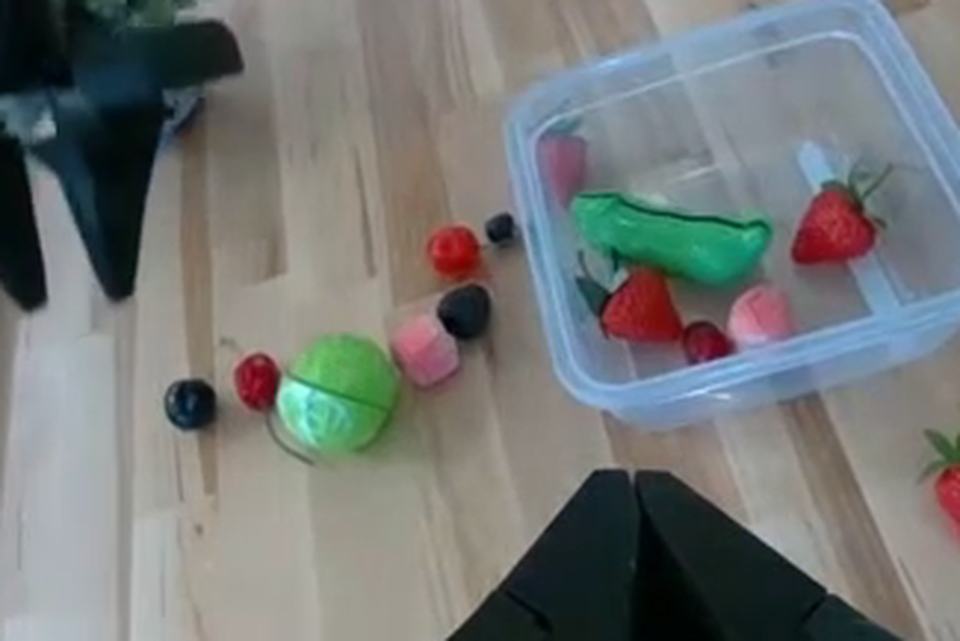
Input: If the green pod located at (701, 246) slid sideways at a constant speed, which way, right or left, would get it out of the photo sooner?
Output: right
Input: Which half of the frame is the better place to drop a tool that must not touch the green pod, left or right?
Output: left
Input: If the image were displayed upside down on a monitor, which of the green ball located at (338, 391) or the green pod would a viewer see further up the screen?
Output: the green ball
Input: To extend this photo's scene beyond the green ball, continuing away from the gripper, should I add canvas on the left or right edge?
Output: left
